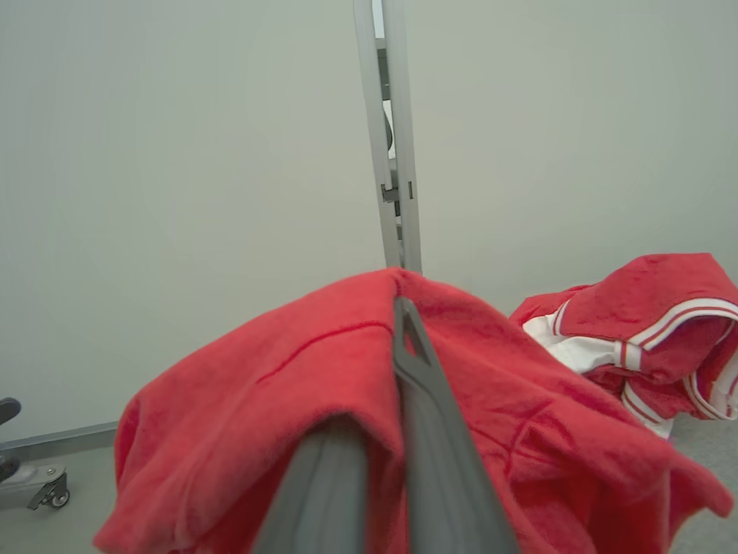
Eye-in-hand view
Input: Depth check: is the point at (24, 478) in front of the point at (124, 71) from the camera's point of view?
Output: No
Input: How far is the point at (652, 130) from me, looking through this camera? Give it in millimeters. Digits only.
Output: 765
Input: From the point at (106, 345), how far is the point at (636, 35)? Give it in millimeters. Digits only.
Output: 1213
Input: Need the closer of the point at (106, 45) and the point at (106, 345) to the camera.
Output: point at (106, 45)
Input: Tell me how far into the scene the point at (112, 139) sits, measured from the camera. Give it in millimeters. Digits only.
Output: 637
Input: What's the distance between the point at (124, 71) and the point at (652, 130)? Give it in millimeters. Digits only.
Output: 1007
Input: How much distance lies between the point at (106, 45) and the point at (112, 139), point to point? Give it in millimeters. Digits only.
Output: 146
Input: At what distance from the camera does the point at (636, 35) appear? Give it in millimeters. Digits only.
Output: 694
